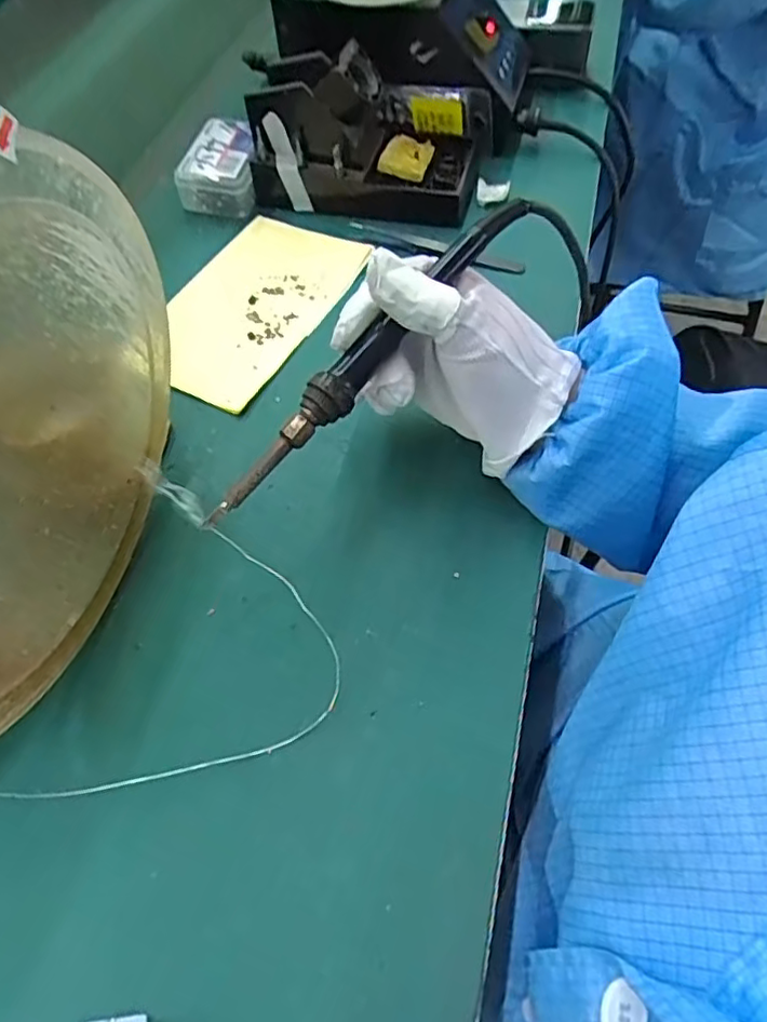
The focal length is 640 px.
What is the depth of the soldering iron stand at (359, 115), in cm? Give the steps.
Edges: (250, 130), (491, 130)
Physical size ≈ 18.3 cm
Size in the image = 491 − 250 = 241 px
Depth = focal length × physical size ÷ size in the image = 640 × 18.3 ÷ 241 = 48.6 cm
